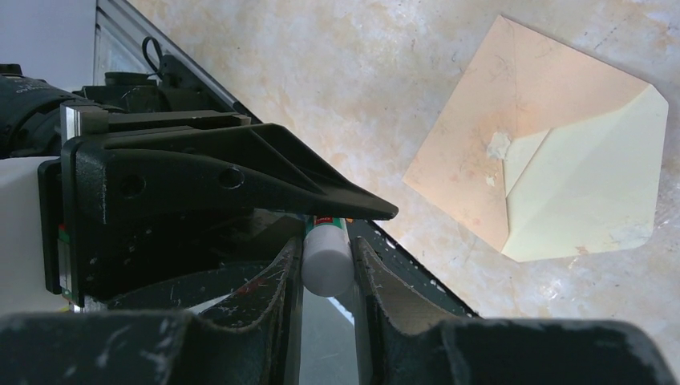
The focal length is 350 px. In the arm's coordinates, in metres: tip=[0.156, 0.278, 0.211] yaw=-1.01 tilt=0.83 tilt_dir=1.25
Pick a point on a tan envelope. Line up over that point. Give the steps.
Tan envelope: at (536, 164)
Spot straight below the gripper: (461, 170)
Offset right in the picture ≈ 0.059 m
Offset up in the picture ≈ 0.013 m
Picture right, in the arm's axes = (cos(yaw), sin(yaw)) = (cos(-1.01), sin(-1.01)) = (0.532, -0.847)
Picture up, in the arm's axes = (-sin(yaw), cos(yaw)) = (0.847, 0.532)
Move = offset right × picture right + offset up × picture up = 0.059 × (0.532, -0.847) + 0.013 × (0.847, 0.532) = (0.042, -0.043) m
Target = tip + move = (0.156, 0.278) + (0.042, -0.043) = (0.198, 0.235) m
Length of the move = √(0.042² + (-0.043)²) = 0.060 m
Already lined up (within 0.02 m)? 0.060 ≥ 0.02, so no
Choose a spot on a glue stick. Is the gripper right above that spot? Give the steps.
Glue stick: at (326, 253)
Spot straight below the gripper: (461, 170)
Offset right in the picture ≈ 0.014 m, ignoring height (the point only appears left of the landing spot because of the viewpoint)
Offset up in the picture ≈ 0.008 m, ignoring height (the point only appears below the landing spot because of the viewpoint)
Picture right, in the arm's axes = (cos(yaw), sin(yaw)) = (cos(-1.01), sin(-1.01)) = (0.532, -0.847)
Picture up, in the arm's axes = (-sin(yaw), cos(yaw)) = (0.847, 0.532)
Move = offset right × picture right + offset up × picture up = 0.014 × (0.532, -0.847) + 0.008 × (0.847, 0.532) = (0.014, -0.008) m
Target = tip + move = (0.156, 0.278) + (0.014, -0.008) = (0.170, 0.270) m
Length of the move = √(0.014² + (-0.008)²) = 0.016 m
Lined up (within 0.02 m)? 0.016 < 0.02, so yes
